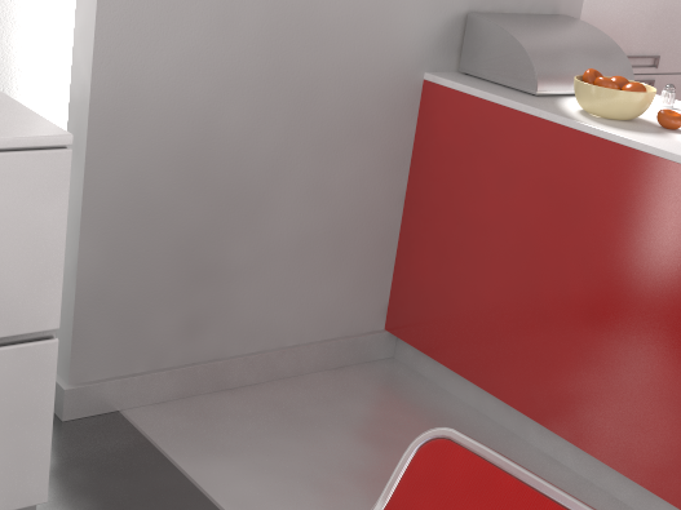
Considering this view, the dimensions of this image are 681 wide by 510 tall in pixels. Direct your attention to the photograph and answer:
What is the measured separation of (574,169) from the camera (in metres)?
2.86

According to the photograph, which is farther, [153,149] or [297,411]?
[297,411]

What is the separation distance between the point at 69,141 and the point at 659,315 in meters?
1.43

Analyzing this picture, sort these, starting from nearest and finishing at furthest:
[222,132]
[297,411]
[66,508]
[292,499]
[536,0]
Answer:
[66,508]
[292,499]
[222,132]
[297,411]
[536,0]

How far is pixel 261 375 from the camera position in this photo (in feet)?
10.6

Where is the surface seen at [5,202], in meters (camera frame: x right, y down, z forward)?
(-0.61, -0.10, 2.06)

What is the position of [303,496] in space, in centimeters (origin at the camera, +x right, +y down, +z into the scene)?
(-9, 56, 271)

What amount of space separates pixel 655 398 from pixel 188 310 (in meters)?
1.17

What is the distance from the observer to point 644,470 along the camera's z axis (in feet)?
9.20

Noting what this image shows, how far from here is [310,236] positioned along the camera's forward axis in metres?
3.19

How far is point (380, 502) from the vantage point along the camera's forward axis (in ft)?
4.18

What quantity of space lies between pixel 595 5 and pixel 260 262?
137 centimetres

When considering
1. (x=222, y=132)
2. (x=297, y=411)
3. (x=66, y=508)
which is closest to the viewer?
(x=66, y=508)

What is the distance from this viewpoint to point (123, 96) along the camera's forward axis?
267 centimetres

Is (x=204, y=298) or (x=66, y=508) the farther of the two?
(x=204, y=298)

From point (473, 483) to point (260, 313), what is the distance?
1.99 m

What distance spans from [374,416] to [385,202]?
2.02ft

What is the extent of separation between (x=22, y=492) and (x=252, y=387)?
0.98 meters

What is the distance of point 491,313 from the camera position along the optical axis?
3.14m

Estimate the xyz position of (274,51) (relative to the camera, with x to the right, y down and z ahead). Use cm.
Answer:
(-17, -52, 290)

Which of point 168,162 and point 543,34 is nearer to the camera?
point 168,162

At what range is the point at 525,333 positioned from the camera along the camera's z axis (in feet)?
10.0

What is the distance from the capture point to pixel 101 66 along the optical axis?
103 inches
